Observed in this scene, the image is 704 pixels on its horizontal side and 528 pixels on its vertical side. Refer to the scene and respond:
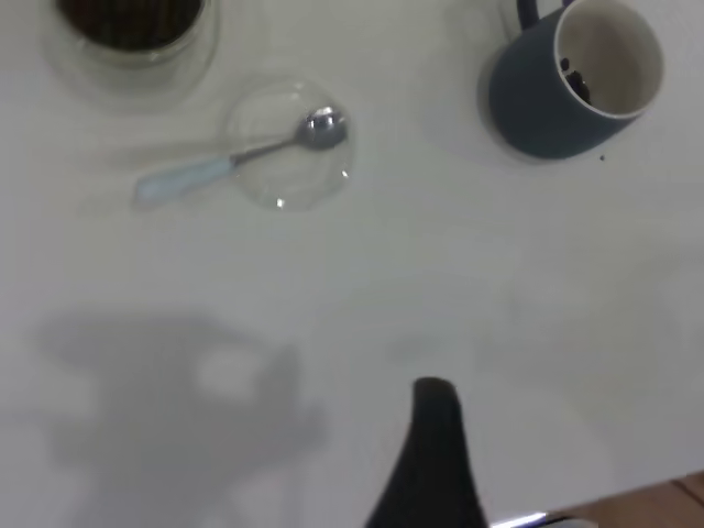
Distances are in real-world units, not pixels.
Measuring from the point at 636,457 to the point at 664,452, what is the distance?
0.025 meters

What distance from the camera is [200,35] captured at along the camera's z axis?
16.14 inches

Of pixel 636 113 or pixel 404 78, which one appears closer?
pixel 636 113

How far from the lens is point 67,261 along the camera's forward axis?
410mm

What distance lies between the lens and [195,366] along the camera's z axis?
422mm

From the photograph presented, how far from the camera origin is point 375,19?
0.480 metres

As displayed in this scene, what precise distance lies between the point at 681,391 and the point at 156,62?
0.430m

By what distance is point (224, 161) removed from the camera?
0.440 m

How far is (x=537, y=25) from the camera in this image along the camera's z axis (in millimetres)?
446

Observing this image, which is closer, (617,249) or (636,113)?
(636,113)

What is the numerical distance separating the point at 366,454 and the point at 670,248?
0.282 m

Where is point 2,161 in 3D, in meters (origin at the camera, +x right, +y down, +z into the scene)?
(-0.213, -0.066, 0.407)

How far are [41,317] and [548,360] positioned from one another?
0.336m

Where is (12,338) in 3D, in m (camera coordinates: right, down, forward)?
(-0.203, 0.039, 0.398)

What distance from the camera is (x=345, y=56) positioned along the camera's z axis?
470 mm

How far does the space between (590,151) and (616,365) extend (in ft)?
0.529

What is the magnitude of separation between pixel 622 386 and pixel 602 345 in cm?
3.3

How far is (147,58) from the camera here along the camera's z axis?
1.187 feet

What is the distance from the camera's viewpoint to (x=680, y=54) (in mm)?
543

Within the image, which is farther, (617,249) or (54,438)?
(617,249)

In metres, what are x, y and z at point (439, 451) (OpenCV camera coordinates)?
(0.012, 0.026, 0.098)
